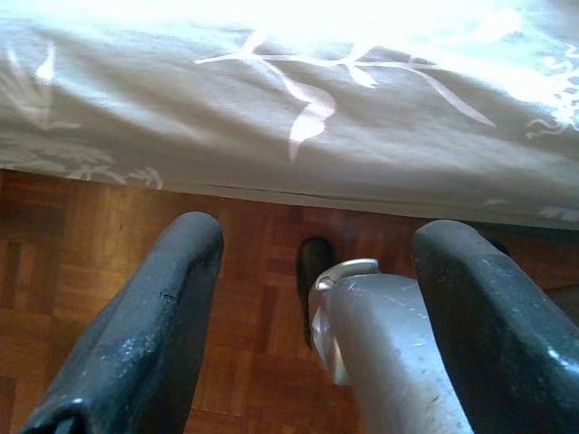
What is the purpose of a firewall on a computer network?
A firewall monitors network traffic and blocks connections that are not permitted by its security rules.

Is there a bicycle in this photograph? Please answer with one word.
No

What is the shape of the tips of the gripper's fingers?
The tips of the gripper's fingers are rounded.

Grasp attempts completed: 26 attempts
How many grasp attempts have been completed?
A total of 26 grasp attempts have been completed.

What is the true 3D distance from the bed at (x=290, y=117) to point (x=536, y=121)?
6 in.

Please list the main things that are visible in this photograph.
The photograph shows a pale patterned fabric, a wooden floor, two dark gripper fingers, and a silvery-grey object with a dark part beside it.

Measure how far point (x=520, y=368) and point (x=176, y=301) are from each other.
2 in.

